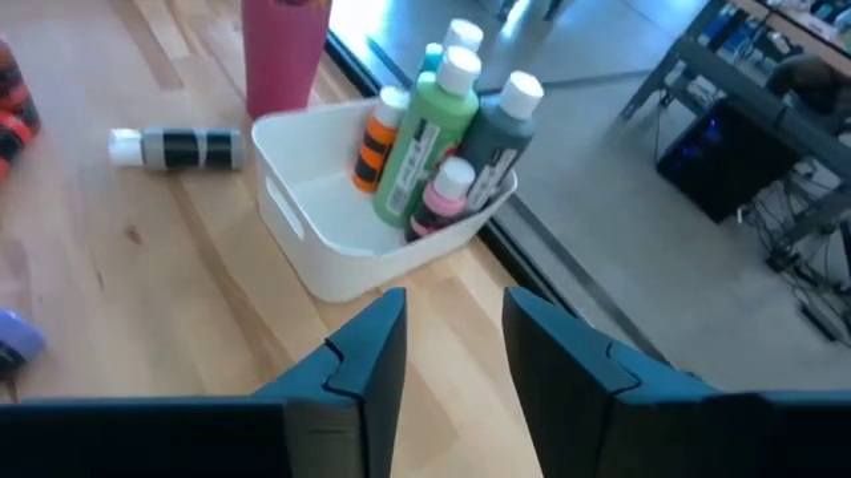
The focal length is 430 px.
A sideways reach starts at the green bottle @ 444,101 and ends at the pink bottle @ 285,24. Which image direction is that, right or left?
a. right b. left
b
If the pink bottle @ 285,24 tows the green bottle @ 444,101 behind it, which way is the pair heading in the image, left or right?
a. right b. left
b
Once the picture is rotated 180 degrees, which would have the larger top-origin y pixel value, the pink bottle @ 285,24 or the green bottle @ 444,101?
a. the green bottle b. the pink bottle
b
